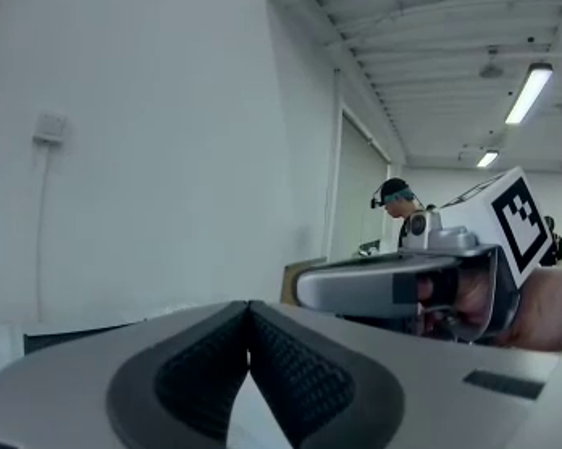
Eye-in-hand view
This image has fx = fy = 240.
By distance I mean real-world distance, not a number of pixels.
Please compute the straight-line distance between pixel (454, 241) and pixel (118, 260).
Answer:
87.9 cm
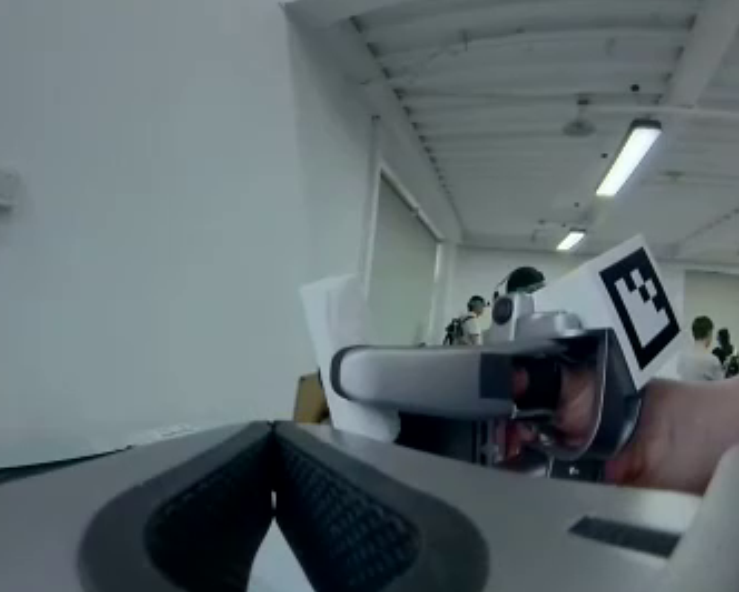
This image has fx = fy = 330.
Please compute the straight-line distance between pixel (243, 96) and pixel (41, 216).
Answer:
84.6 cm
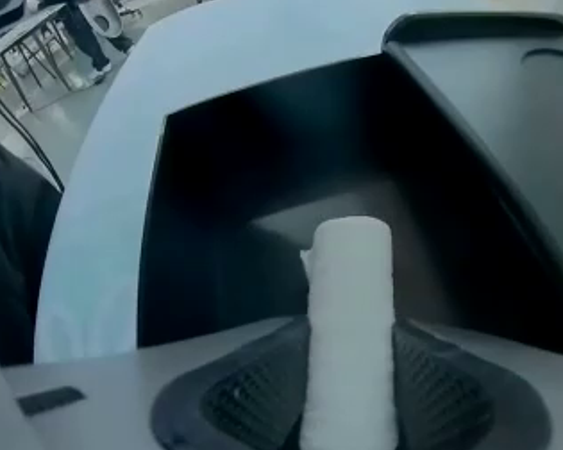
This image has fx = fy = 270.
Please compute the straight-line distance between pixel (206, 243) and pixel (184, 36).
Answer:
36.8 cm
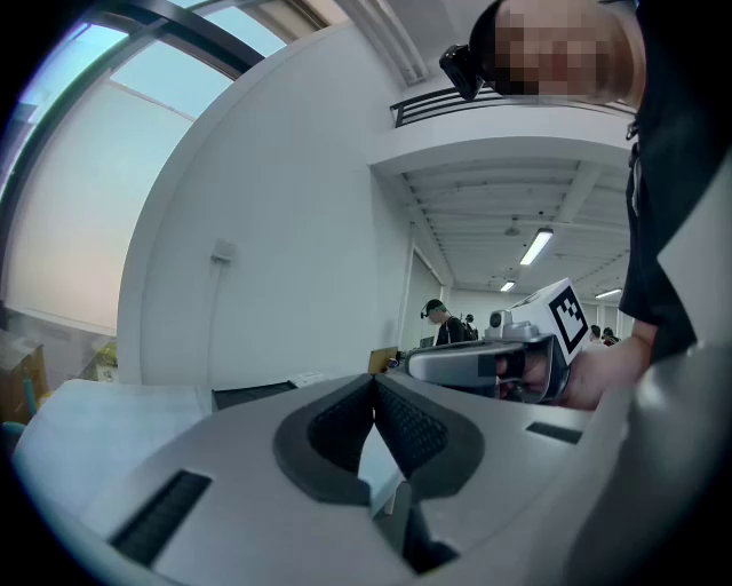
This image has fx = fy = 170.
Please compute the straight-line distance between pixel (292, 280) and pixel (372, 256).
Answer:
84.0 cm
